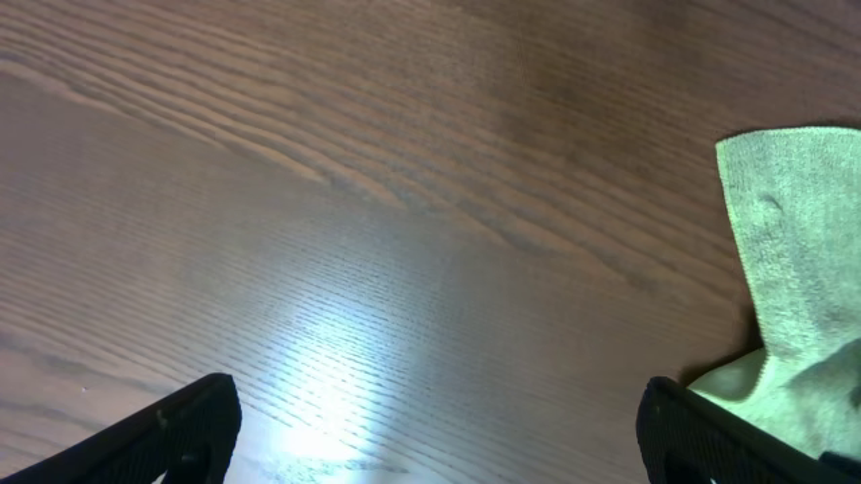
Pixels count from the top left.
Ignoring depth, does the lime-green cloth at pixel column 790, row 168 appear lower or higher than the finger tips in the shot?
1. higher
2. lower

1.

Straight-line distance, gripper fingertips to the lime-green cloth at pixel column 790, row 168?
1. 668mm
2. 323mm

2.

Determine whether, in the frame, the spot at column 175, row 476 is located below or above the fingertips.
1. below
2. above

1.

